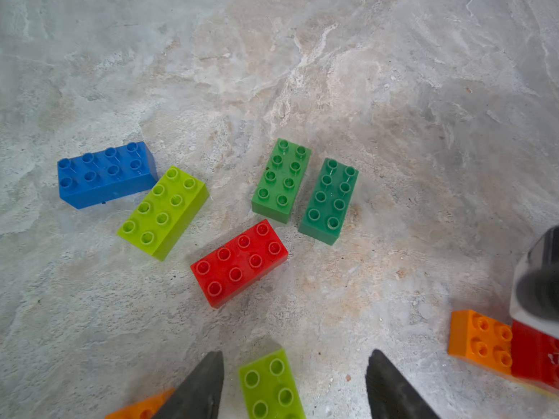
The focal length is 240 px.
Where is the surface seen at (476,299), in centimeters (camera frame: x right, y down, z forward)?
(15.8, 6.7, 17.9)

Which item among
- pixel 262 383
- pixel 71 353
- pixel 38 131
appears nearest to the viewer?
pixel 262 383

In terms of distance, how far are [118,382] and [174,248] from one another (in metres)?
0.086

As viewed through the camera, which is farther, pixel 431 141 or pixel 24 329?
pixel 431 141

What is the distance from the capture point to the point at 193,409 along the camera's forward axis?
0.217ft

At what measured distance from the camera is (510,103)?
0.268 m

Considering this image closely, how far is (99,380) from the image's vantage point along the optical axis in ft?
0.512

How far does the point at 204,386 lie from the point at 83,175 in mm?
188

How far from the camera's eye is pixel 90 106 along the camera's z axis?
24.4cm

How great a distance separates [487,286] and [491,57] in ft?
0.937

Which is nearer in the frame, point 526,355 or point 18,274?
point 526,355

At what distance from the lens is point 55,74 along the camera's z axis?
0.257 metres

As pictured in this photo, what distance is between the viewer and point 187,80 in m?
0.261

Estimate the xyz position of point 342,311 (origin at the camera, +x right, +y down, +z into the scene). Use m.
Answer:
(0.048, 0.072, 0.174)

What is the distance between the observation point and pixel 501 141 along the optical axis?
24.4cm

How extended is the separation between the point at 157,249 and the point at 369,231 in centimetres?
16.4

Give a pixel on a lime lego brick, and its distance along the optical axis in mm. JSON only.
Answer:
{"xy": [272, 391], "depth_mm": 138}

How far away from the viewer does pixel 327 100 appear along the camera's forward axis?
258 mm
